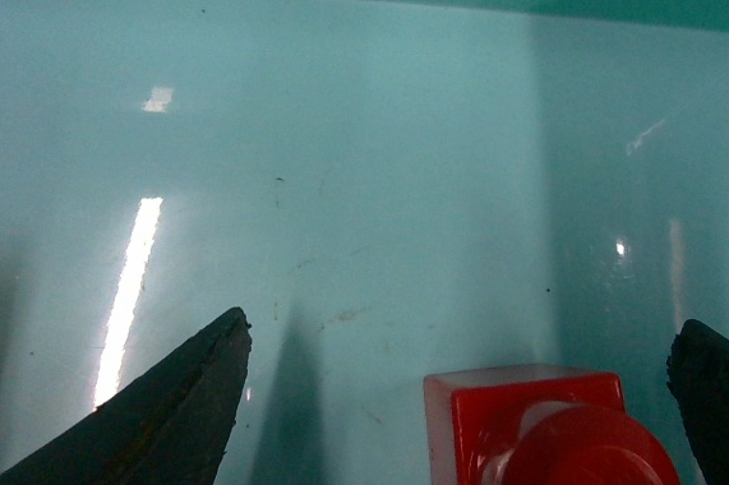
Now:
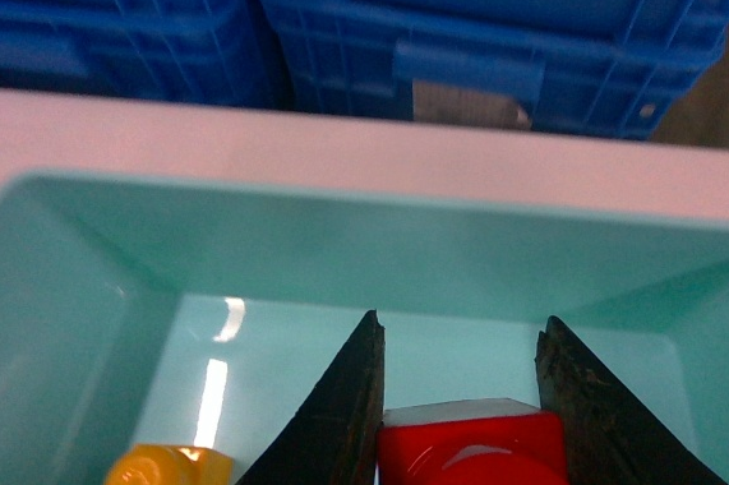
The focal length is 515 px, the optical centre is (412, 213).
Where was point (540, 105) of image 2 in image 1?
out of view
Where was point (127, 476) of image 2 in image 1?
out of view
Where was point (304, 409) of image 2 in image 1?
on the gripper
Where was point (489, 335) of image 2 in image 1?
[444, 42]
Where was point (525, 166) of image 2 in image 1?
out of view
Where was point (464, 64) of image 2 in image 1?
out of view
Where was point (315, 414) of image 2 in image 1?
on the gripper
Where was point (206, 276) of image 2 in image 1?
out of view
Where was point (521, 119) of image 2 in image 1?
out of view
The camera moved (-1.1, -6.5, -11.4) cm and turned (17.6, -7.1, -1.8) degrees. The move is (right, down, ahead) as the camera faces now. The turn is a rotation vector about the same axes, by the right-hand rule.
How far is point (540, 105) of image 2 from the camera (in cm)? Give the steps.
Match in image 1: out of view, so can't triangulate
Depth: about 37.3 cm
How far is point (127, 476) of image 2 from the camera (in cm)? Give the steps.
Match in image 1: out of view, so can't triangulate
Depth: about 17.9 cm
